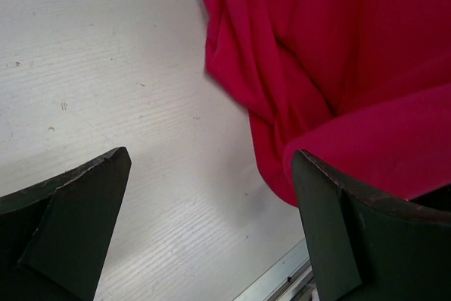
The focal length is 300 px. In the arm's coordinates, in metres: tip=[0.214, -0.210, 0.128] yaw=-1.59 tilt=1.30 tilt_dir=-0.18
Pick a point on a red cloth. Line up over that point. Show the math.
Red cloth: pixel (337, 35)
Going straight down, the gripper lands at: (145, 186)
Offset right in the image ≈ 0.170 m
Offset up in the image ≈ 0.164 m
Image right, in the arm's axes = (cos(yaw), sin(yaw)) = (cos(-1.59), sin(-1.59)) = (-0.019, -1.000)
Image up, in the arm's axes = (-sin(yaw), cos(yaw)) = (1.000, -0.019)
Move = offset right × image right + offset up × image up = 0.170 × (-0.019, -1.000) + 0.164 × (1.000, -0.019) = (0.161, -0.173) m
New position = tip + move = (0.214, -0.210) + (0.161, -0.173) = (0.375, -0.383) m
Distance to move = √(0.161² + (-0.173)²) = 0.236 m
Already lined up (within 0.02 m)? 0.236 ≥ 0.02, so no
